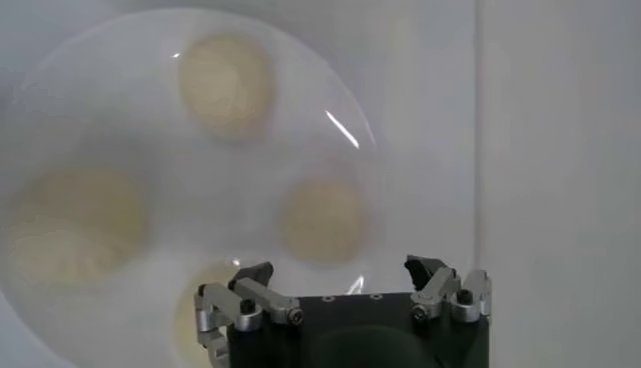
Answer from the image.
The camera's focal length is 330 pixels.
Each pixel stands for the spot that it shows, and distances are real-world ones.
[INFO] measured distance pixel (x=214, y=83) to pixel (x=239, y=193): 0.101 meters
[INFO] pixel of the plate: (x=151, y=151)
